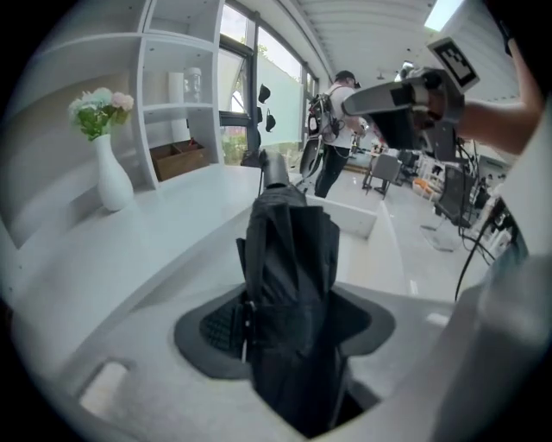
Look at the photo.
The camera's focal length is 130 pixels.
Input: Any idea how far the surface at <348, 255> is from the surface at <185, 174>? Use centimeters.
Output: I get 55.5 cm.
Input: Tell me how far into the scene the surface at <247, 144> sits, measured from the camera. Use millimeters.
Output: Roughly 1383 mm from the viewpoint.
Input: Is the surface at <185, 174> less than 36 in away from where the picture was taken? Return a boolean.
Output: True
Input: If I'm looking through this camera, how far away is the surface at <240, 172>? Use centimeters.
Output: The camera is 39.5 cm from the surface at <240, 172>.
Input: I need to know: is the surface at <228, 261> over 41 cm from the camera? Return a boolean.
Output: False
